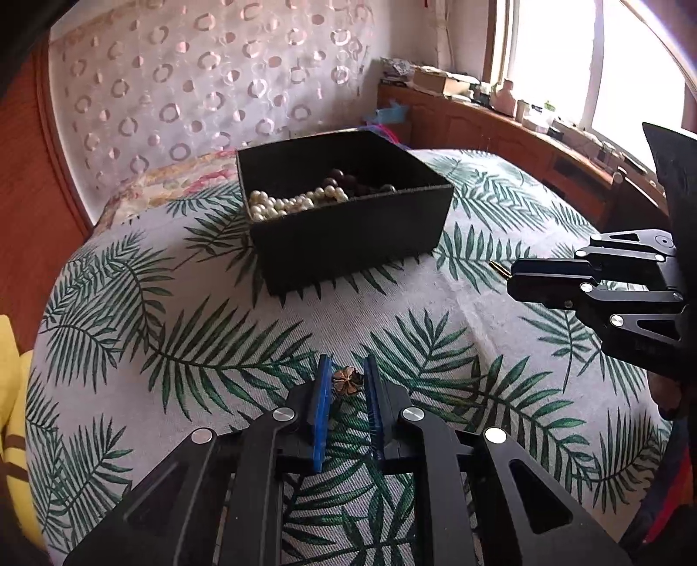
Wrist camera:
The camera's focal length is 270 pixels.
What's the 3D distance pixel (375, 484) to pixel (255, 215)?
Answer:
roughly 15.5 centimetres
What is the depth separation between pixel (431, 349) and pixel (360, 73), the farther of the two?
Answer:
roughly 139.5 centimetres
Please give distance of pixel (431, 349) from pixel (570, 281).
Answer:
roughly 8.9 centimetres
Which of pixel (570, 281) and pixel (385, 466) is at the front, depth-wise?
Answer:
pixel (385, 466)
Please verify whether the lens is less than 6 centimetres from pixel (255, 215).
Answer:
no
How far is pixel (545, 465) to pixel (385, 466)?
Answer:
roughly 10.9 centimetres
